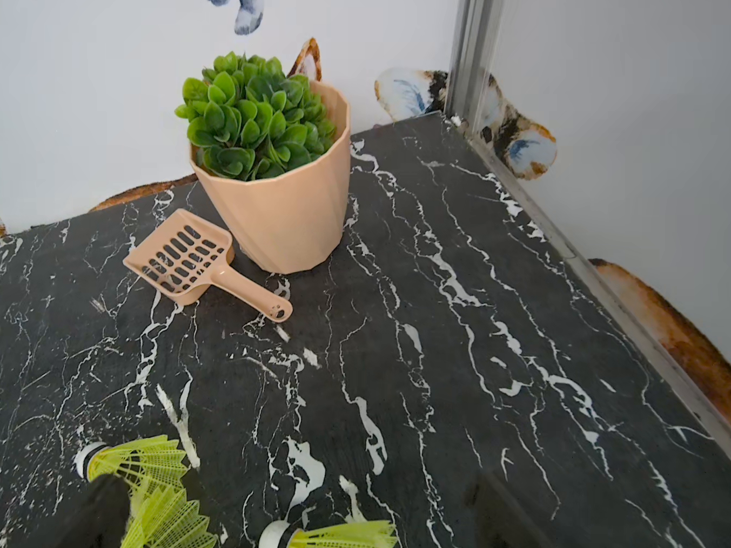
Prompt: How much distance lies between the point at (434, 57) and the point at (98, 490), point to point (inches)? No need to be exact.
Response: About 21 in, straight-line.

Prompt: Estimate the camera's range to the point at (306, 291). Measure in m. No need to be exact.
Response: Looks like 0.34 m.

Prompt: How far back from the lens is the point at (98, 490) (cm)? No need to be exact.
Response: Roughly 7 cm from the viewpoint.

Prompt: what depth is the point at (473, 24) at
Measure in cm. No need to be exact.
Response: Close to 46 cm.

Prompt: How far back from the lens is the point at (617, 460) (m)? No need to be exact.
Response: Approximately 0.26 m.

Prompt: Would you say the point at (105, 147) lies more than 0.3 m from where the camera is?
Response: Yes.

